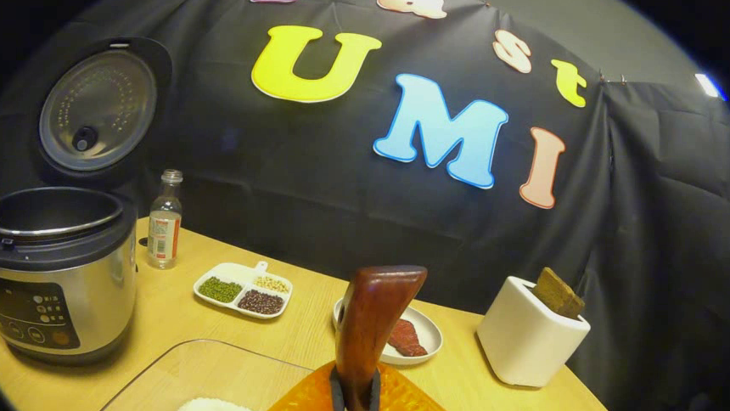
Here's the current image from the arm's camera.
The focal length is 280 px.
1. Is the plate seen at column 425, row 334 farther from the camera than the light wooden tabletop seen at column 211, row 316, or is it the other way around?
The plate.
